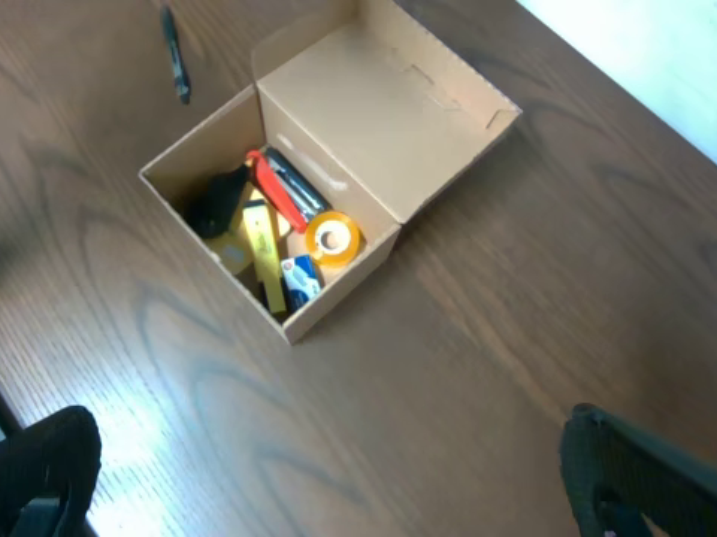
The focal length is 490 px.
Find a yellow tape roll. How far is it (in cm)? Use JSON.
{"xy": [332, 237], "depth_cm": 49.9}
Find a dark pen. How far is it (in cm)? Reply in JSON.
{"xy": [182, 87], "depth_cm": 55.4}
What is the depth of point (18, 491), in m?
0.076
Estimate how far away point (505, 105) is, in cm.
41.8
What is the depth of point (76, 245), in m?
0.508
